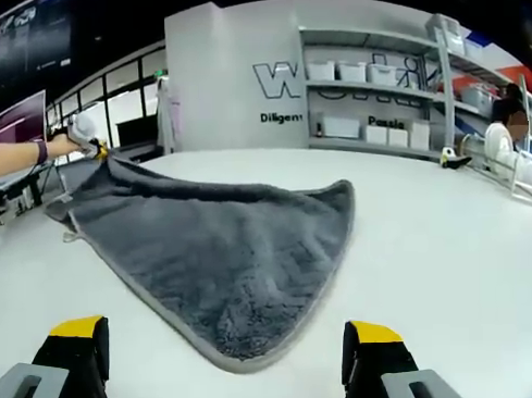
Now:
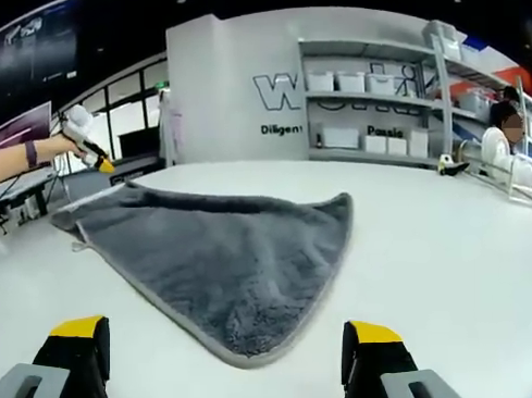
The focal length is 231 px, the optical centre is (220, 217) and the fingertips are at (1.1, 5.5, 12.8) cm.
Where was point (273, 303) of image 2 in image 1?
[270, 302]
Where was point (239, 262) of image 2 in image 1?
[235, 254]
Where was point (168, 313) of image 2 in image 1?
[157, 310]
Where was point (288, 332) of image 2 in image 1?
[286, 333]
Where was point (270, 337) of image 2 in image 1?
[266, 339]
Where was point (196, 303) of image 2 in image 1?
[186, 300]
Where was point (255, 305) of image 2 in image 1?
[250, 302]
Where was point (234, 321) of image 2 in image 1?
[227, 321]
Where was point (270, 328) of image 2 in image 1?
[266, 329]
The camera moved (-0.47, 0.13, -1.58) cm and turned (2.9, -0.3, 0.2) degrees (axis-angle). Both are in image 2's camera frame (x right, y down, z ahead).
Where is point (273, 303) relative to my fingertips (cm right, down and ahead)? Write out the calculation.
Same point in image 1: (270, 302)
Lens distortion: too large to triangulate
Depth by eye ≈ 18.3 cm
Right of the camera ≈ 4.5 cm
Down from the camera ≈ 7.3 cm
Offset = (right, down, depth) - fingertips = (4.5, 7.3, 18.3) - (1.1, 5.5, 12.8) = (3.4, 1.8, 5.5) cm
Between the fingers? no
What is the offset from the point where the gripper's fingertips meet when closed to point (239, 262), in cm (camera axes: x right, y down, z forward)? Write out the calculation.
Same point in image 1: (235, 254)
Lens distortion: small
With the camera's turn undone = (235, 254) rotated by (-2.9, 0.3, -0.2) degrees = (237, 266)
Parallax in y = 266 - 262 = 4 px, too small to triangulate
Depth by eye ≈ 25.5 cm
Right of the camera = (x - centre x) × depth / focal length = (239 - 220) × 25.5 / 231 = 2.1 cm
Down from the camera = (y - centre y) × depth / focal length = (262 - 217) × 25.5 / 231 = 5.0 cm
Offset = (right, down, depth) - fingertips = (2.1, 5.0, 25.5) - (1.1, 5.5, 12.8) = (1.0, -0.5, 12.7) cm
Between the fingers? no
